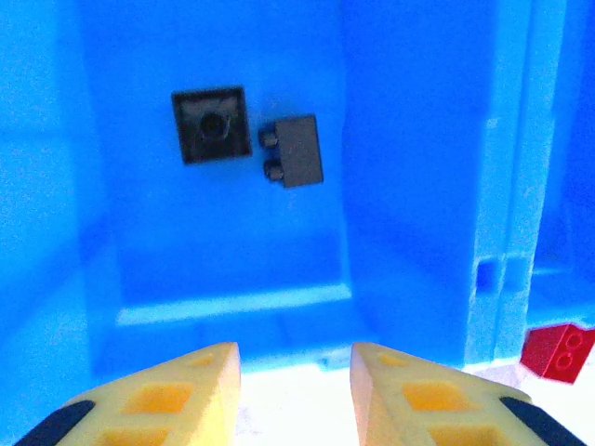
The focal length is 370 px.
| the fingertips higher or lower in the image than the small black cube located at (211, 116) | lower |
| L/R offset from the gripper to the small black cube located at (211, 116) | left 3.7 cm |
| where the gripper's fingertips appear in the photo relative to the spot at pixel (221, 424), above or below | above |
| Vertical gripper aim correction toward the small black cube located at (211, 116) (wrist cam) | up |
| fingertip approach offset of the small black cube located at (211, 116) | 10.2 cm |
